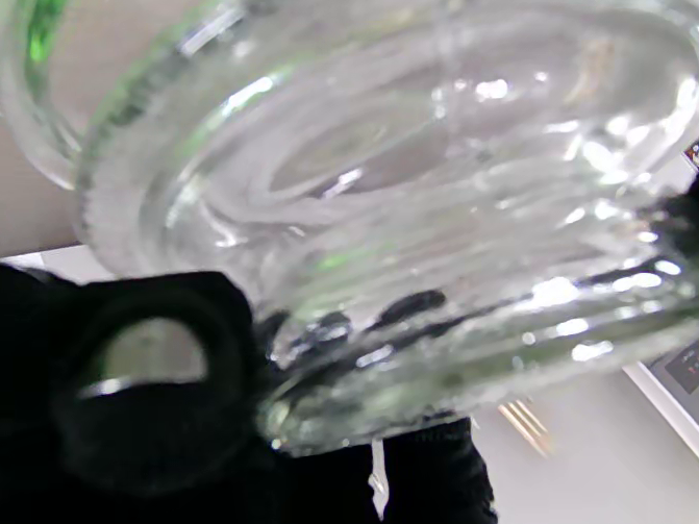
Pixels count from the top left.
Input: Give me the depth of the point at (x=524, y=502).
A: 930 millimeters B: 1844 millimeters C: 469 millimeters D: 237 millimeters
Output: C
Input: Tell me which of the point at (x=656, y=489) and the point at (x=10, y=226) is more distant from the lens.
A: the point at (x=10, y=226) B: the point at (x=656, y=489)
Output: B
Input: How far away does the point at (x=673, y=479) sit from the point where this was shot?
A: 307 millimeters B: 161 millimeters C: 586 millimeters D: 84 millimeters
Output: C
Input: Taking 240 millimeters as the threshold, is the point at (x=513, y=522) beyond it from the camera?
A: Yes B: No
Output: A
